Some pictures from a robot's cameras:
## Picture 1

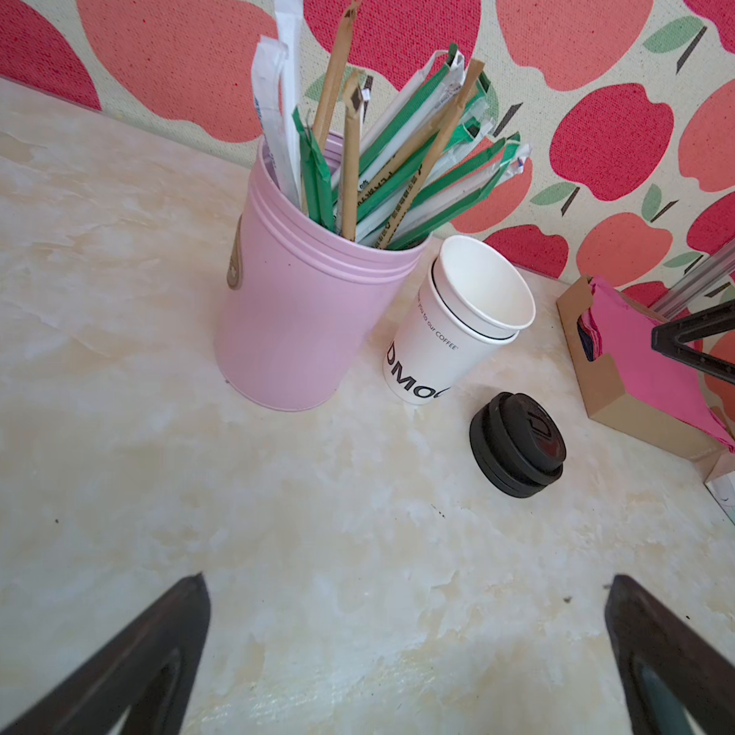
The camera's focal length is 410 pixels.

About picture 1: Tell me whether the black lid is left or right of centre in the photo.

right

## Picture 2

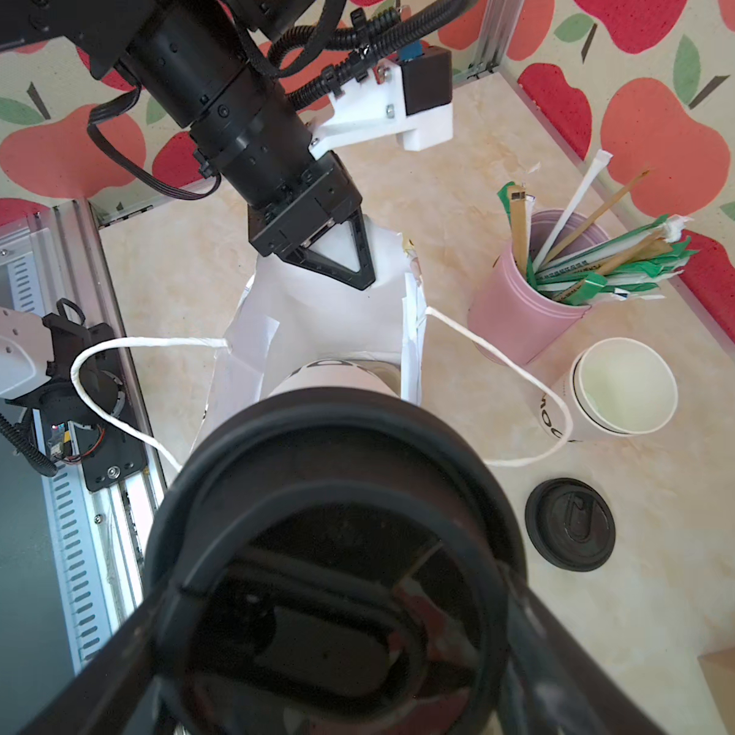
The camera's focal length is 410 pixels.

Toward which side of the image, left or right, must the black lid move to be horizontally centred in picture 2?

left

